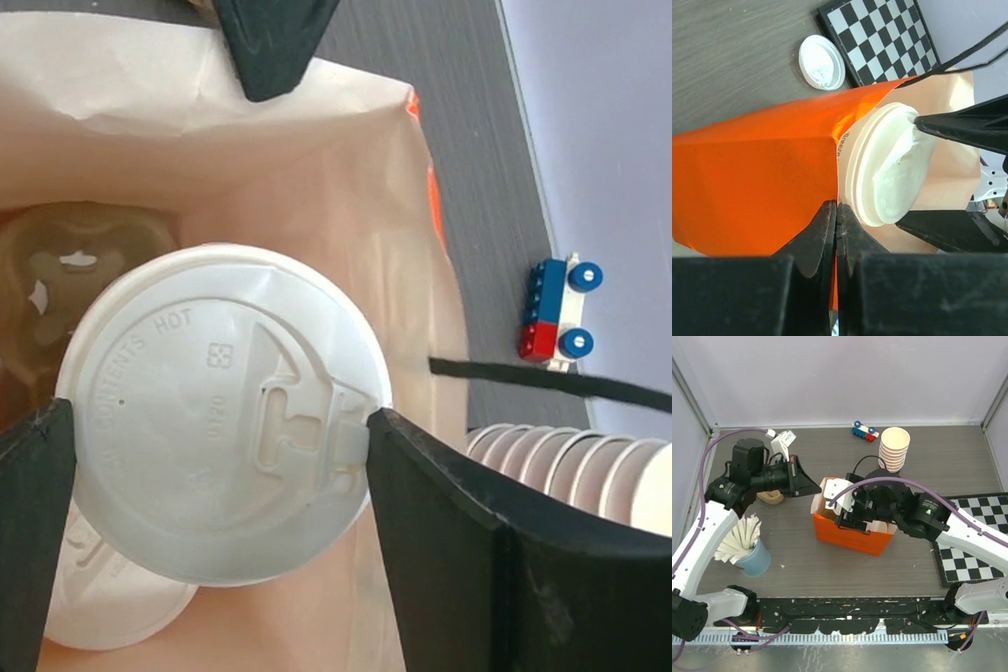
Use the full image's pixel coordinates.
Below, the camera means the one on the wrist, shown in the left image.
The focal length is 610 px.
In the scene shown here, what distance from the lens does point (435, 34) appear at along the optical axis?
1.919 ft

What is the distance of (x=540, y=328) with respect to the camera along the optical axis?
1.998 feet

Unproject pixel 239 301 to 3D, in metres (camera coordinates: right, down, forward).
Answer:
(-0.024, -0.008, 0.146)

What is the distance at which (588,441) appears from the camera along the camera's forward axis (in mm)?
375

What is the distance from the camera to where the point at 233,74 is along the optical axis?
14.4 centimetres

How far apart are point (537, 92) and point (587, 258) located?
177 millimetres

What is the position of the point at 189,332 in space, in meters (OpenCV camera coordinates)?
(-0.035, -0.001, 0.143)

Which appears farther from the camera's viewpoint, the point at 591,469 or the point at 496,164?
the point at 496,164

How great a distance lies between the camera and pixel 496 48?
0.635 m

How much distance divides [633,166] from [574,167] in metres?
0.056

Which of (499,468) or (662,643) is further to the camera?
(499,468)

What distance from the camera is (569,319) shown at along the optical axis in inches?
23.98

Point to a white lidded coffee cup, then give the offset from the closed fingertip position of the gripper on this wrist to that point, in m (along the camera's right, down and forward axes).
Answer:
(222, 398), offset (0.001, -0.005, -0.002)

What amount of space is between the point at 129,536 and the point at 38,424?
4.1cm

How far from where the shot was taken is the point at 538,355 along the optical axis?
608 mm

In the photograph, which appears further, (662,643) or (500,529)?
(500,529)

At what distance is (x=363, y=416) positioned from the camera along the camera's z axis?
151 millimetres
